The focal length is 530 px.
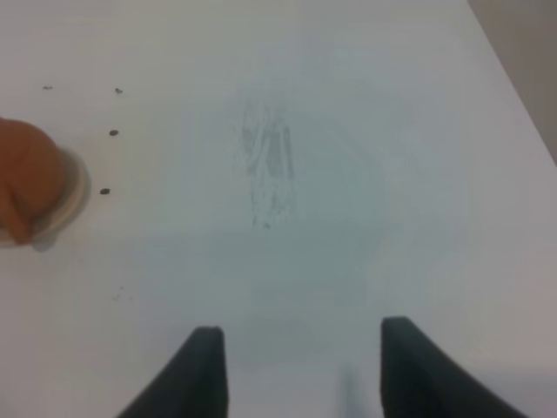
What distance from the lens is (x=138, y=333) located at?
0.379m

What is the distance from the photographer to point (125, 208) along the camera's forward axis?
1.459 ft

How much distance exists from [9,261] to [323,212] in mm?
250

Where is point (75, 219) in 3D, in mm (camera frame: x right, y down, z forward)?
(-168, 7, 437)

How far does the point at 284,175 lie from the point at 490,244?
0.596ft

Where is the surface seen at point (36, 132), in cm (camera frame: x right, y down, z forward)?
(-18.9, -6.0, 41.3)

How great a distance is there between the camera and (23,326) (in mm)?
380

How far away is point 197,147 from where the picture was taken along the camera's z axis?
19.25 inches

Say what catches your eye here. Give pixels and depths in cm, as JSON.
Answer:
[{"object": "pot", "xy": [26, 186], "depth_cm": 39.6}]

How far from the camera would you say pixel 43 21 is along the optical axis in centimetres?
59.6

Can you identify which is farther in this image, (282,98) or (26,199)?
(282,98)

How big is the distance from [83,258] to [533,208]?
1.228ft

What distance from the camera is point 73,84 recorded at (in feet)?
1.748

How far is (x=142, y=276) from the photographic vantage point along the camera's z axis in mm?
407

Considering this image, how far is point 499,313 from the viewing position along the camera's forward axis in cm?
39.8

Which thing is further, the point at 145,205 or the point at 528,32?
the point at 528,32

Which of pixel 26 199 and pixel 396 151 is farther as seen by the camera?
pixel 396 151

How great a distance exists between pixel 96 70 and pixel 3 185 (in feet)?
0.684
